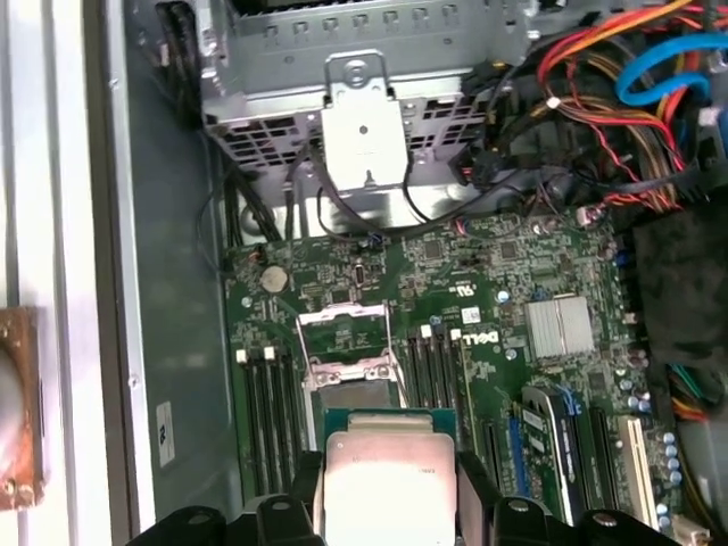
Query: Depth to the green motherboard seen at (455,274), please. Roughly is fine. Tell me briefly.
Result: The green motherboard seen at (455,274) lies at roughly 35 cm from the camera.
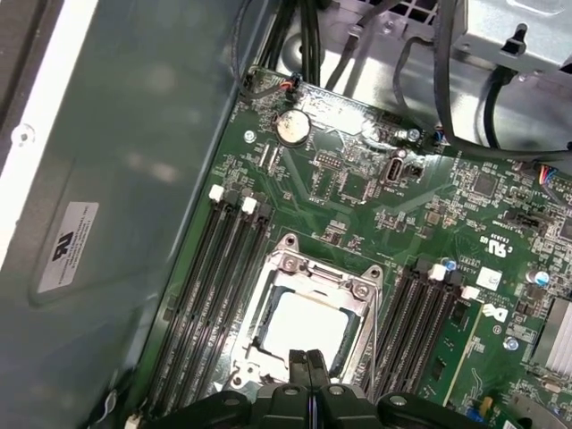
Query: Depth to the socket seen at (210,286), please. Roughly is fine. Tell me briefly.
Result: The socket seen at (210,286) lies at roughly 22 cm from the camera.
